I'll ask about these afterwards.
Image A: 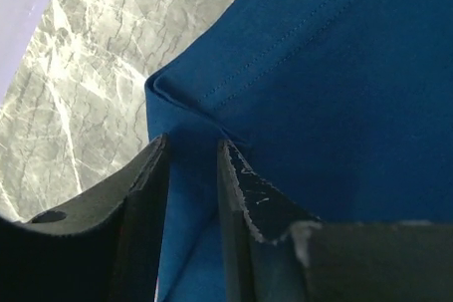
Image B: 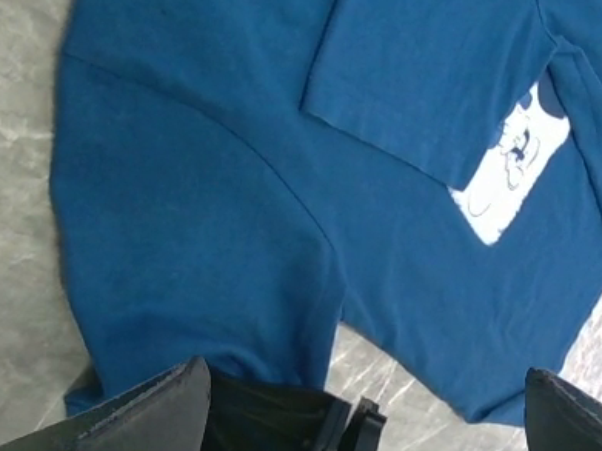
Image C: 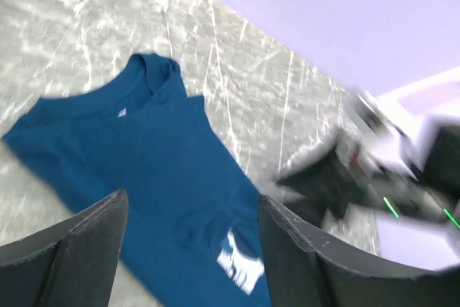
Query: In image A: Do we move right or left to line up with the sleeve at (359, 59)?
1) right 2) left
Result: 1
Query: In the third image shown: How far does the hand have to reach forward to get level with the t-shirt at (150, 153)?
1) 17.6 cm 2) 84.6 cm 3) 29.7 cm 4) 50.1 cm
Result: 1
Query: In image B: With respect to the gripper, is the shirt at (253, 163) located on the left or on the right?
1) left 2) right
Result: 1
